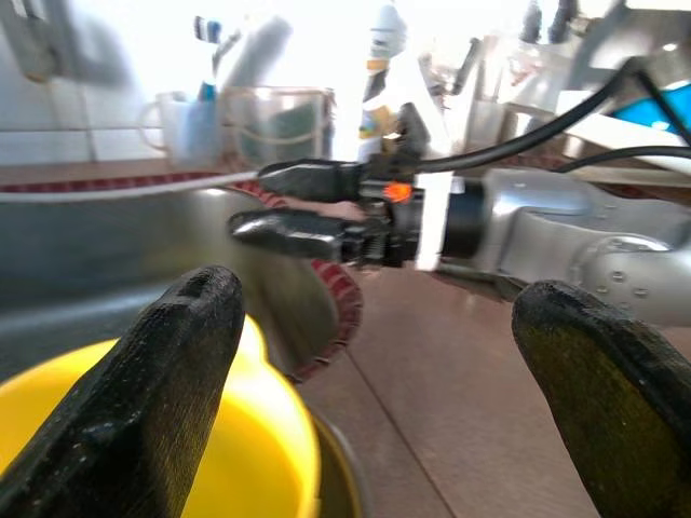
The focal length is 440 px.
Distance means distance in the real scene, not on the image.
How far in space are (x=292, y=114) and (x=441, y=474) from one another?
15.51 inches

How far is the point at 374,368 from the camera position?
0.261 metres

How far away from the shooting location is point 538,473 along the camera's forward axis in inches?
8.46

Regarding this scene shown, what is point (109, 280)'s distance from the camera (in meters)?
0.496

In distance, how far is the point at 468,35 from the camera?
0.558m

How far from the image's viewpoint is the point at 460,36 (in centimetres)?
56.3

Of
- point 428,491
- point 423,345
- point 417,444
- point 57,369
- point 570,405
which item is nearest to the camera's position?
point 570,405

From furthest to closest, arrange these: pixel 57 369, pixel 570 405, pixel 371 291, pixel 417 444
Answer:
pixel 371 291, pixel 417 444, pixel 57 369, pixel 570 405

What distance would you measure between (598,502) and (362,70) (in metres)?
0.512

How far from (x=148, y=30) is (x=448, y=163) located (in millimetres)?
444

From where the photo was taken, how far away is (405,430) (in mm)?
227

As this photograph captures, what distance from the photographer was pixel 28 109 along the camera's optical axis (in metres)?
0.466

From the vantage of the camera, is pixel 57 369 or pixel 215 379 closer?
pixel 215 379

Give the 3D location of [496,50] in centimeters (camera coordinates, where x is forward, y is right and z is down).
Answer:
(57.1, 19.2, -27.6)

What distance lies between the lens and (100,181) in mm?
465

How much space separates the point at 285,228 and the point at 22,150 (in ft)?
1.442

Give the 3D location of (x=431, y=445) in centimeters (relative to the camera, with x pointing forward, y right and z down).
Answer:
(22.1, 4.1, 9.7)

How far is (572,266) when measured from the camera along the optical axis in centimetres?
21.1

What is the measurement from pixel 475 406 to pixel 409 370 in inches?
1.67

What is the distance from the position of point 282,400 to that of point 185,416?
97 mm

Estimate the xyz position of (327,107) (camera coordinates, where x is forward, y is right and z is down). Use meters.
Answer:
(0.527, -0.030, -0.184)

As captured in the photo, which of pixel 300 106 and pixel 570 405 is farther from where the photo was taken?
pixel 300 106

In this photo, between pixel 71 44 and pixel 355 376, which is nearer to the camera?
pixel 355 376
